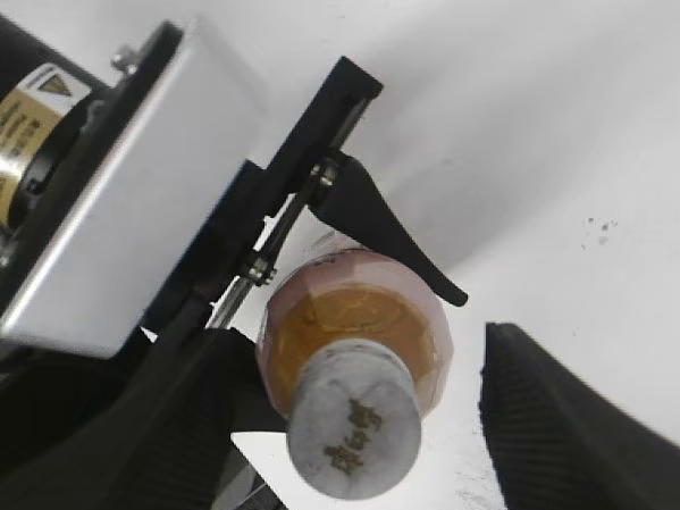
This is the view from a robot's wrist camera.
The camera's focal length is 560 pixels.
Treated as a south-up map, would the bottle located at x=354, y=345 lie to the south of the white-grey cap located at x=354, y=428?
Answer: yes
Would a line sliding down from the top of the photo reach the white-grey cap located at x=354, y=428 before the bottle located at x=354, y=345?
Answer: no
